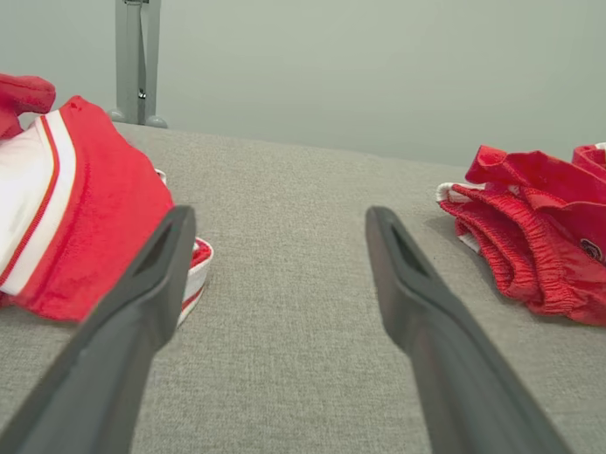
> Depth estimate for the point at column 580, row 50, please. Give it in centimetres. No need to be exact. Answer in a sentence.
The point at column 580, row 50 lies at roughly 69 cm from the camera.
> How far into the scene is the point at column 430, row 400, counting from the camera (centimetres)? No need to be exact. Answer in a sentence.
The camera is separated from the point at column 430, row 400 by 7 cm.
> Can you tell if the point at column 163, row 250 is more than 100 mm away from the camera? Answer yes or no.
No
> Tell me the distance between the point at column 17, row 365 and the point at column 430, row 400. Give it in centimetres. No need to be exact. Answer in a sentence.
The real-world distance between the point at column 17, row 365 and the point at column 430, row 400 is approximately 18 cm.
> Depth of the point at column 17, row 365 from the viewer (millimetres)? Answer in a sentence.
Measured from the camera, the point at column 17, row 365 is 180 mm away.
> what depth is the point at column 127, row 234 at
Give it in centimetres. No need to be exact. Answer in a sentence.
From where the picture was taken, the point at column 127, row 234 is about 21 cm away.
